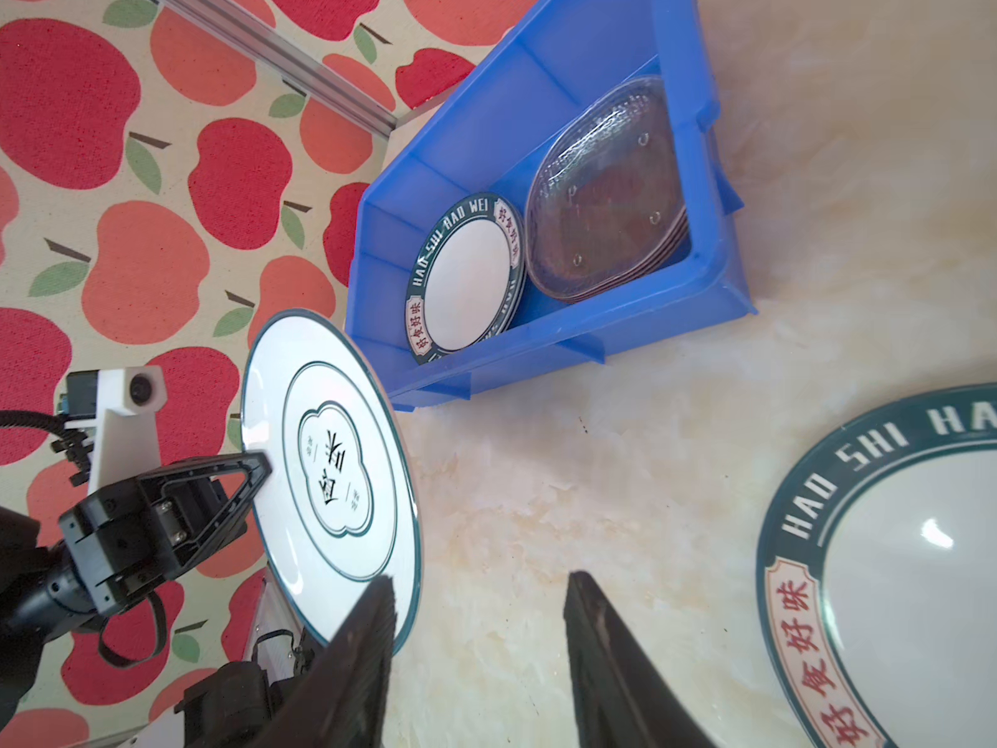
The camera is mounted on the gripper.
The fingertips will meet the blue bin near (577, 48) after a gripper-frame move of 3.2 inches to the right, 5.6 inches up and 13.0 inches forward.
The left/right gap between the gripper fingers and the lettered plate near (914, 543) measures 7.6 inches to the right.
The lettered plate near (914, 543) is at a depth of 7.2 inches.
